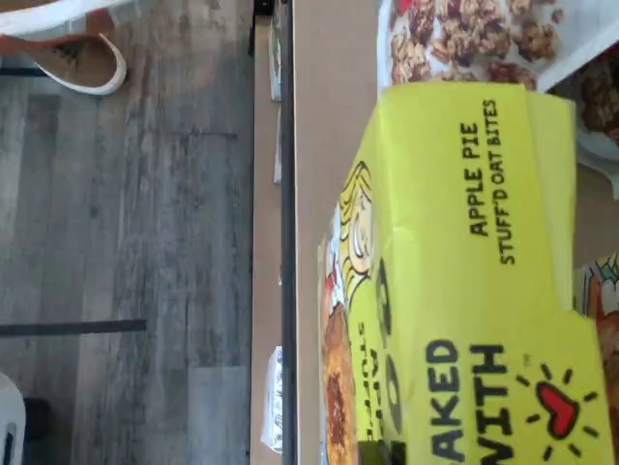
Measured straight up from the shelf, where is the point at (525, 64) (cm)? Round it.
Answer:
10 centimeters
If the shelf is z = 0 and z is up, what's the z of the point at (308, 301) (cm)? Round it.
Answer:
0 centimeters
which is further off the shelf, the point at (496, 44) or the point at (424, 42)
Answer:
the point at (496, 44)
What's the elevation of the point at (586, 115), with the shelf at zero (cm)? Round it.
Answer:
3 centimeters
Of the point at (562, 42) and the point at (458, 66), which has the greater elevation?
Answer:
the point at (562, 42)
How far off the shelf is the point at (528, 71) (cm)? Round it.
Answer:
9 centimeters
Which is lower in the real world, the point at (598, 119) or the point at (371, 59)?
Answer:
the point at (371, 59)
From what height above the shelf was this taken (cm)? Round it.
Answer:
28 centimeters
